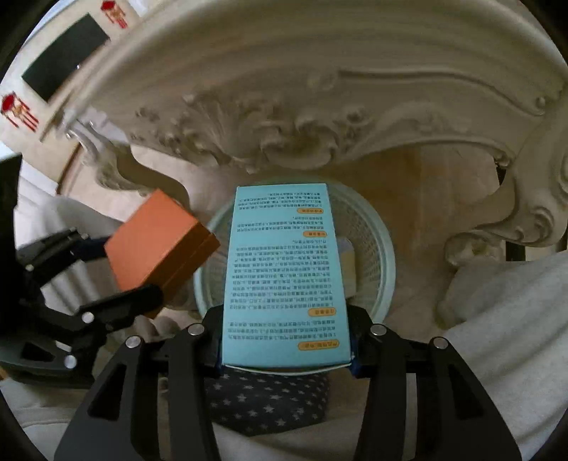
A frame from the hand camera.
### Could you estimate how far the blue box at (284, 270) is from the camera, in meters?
Looks like 0.082m.

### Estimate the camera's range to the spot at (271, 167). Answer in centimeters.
It's roughly 24.1cm from the lens.

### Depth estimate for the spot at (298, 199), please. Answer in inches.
It's 4.0in away.

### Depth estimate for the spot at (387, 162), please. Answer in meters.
Estimated at 0.479m.

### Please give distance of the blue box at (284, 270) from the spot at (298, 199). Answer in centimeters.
Close to 3.6cm.

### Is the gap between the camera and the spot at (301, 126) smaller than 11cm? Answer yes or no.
No

